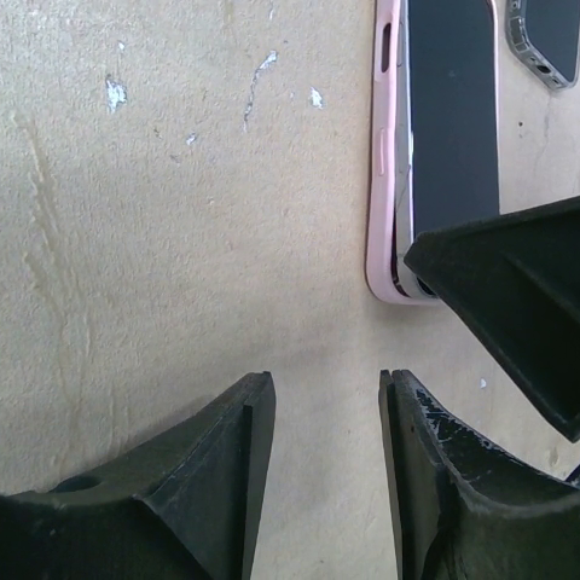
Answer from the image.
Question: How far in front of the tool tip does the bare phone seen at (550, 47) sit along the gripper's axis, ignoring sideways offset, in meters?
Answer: 0.220

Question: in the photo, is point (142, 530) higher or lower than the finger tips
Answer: lower

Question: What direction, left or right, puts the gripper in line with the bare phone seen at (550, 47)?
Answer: right

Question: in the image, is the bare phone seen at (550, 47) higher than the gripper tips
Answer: yes

